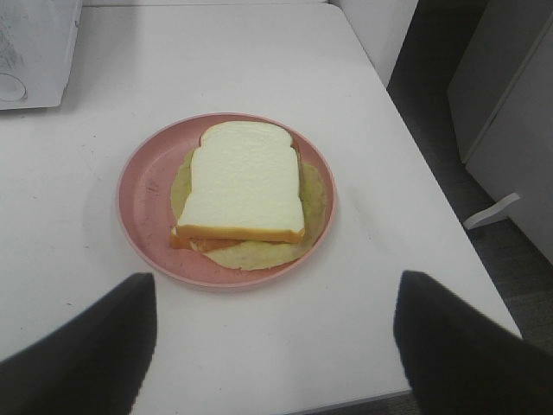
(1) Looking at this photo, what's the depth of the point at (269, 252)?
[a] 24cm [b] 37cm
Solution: b
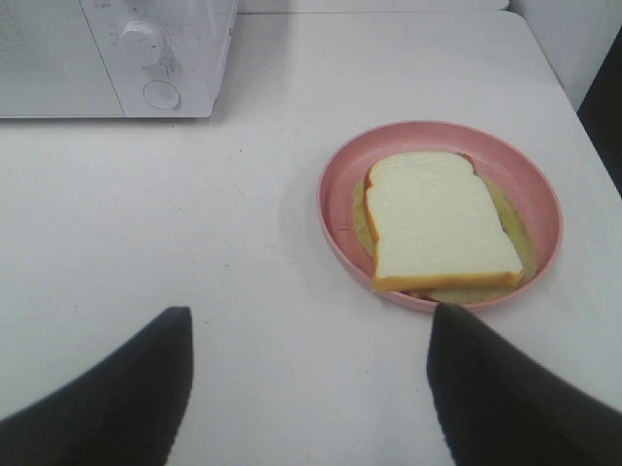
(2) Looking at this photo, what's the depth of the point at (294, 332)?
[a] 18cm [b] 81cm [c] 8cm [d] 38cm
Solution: d
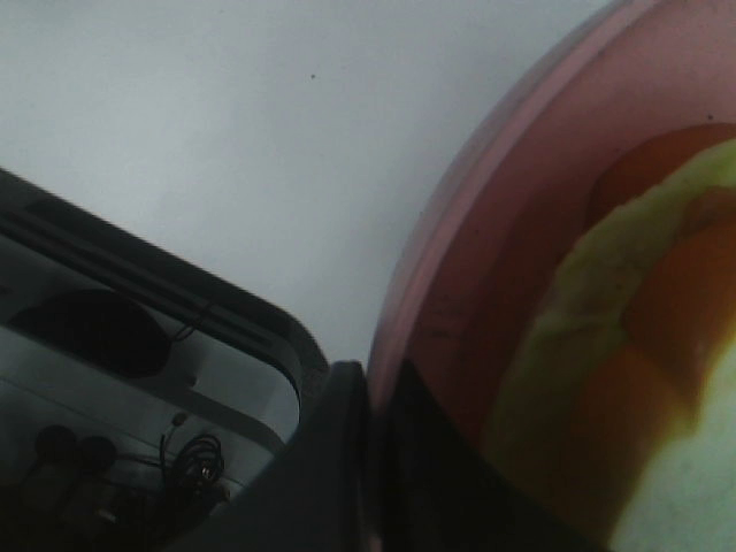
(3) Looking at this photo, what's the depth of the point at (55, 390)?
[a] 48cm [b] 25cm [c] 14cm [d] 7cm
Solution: a
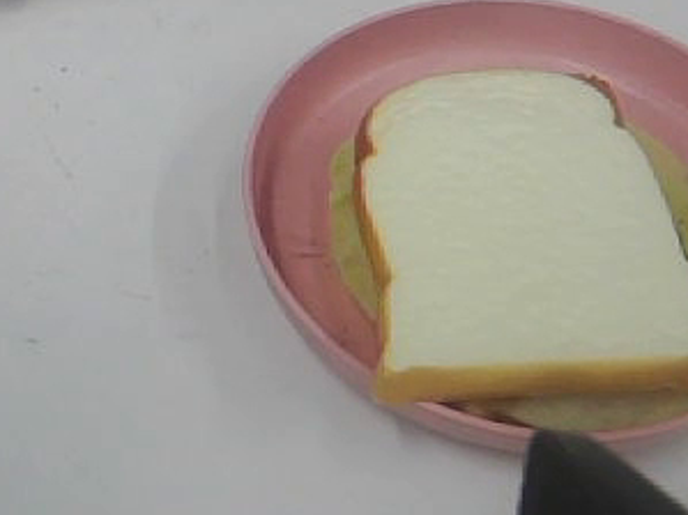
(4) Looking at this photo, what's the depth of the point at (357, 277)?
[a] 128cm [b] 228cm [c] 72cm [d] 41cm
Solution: d
